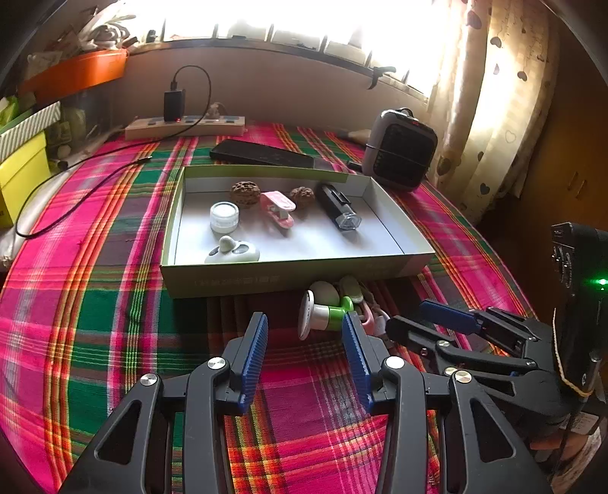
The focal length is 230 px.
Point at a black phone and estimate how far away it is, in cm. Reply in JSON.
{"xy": [262, 154], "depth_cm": 33.0}
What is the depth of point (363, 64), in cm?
47.0
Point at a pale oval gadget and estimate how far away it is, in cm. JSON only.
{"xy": [232, 253], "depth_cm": 16.1}
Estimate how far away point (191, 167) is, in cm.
21.8
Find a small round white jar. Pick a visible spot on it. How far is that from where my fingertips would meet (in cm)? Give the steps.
Where the fingertips would meet: pixel (303, 319), depth ≈ 13.1 cm
Small round white jar: pixel (224, 217), depth ≈ 19.7 cm
Ahead = object depth - fingertip depth = 19.7 - 13.1 = 6.6 cm
Right of the fingertips ≈ -7.0 cm
Down from the fingertips ≈ -7.1 cm
Distance = √(ahead² + right² + down²) = √(6.6² + (-7.0)² + (-7.1)²) = 12.0 cm
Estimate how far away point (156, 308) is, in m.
0.143
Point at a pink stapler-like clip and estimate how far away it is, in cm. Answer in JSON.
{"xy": [279, 209], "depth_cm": 22.1}
